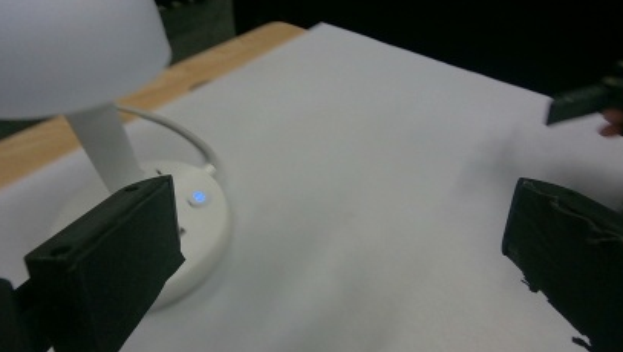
Prompt: What's the as-the-crow-flies distance from the surface at (253,182) to the surface at (469,230) (mm)? No need to be exact.
Response: Around 190mm.

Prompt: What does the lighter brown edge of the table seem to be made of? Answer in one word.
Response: Wood

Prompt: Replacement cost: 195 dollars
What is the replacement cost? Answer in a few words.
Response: 195 dollars

Prompt: how far between the base button @ (198,198) and the surface at (109,29)
Report lengths in mm. No need to be exact.
Response: Around 138mm.

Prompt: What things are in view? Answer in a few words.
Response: White lamp, cable, table, white covering, dark gripper fingers, dark object at right

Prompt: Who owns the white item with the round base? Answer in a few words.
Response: Can't tell from the photo

Prompt: Estimate how far from the lens the surface at (253,182) is. Report lengths in mm. No need to be exact.
Response: Around 300mm.

